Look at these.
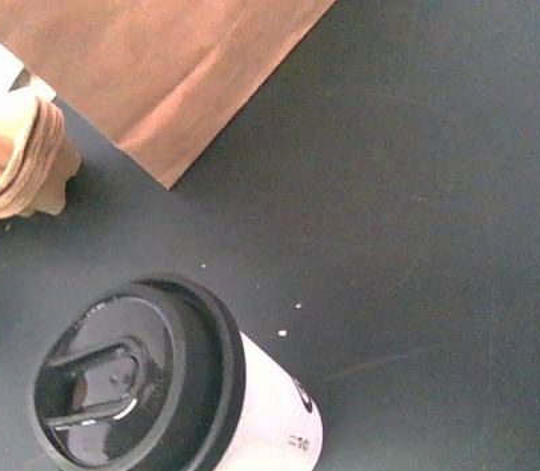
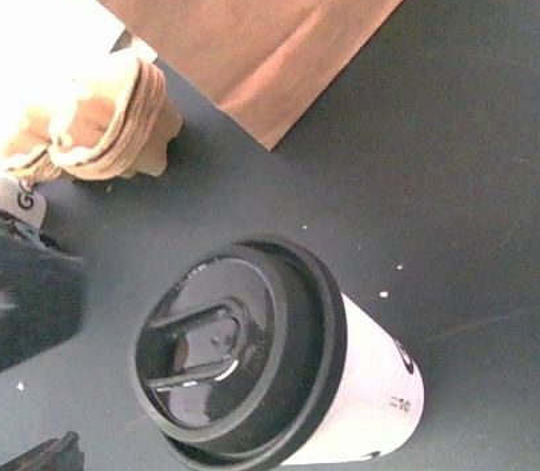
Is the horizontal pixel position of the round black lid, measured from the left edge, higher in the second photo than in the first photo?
yes
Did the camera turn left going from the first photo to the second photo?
yes
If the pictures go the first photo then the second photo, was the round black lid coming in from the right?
no
